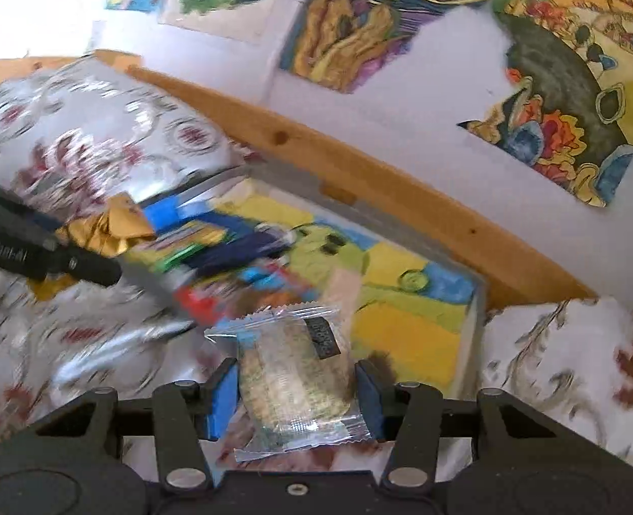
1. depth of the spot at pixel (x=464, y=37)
42.8cm
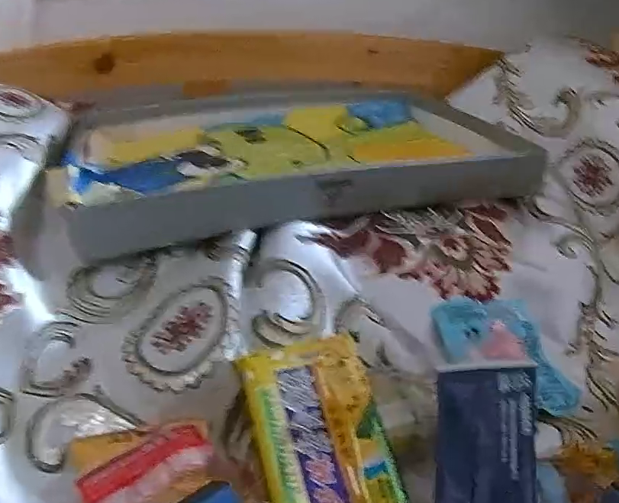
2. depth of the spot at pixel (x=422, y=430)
23.9cm
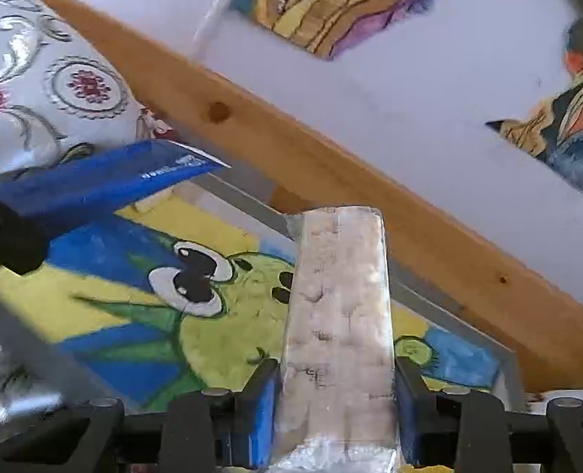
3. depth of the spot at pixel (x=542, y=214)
44.0cm
